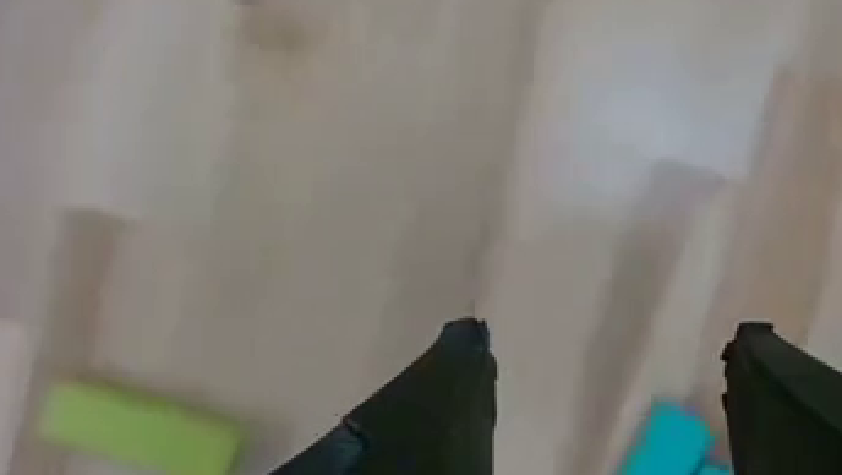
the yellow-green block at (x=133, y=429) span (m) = 0.080
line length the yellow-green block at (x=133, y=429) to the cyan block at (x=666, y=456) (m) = 0.215
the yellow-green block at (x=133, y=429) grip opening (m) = 0.028
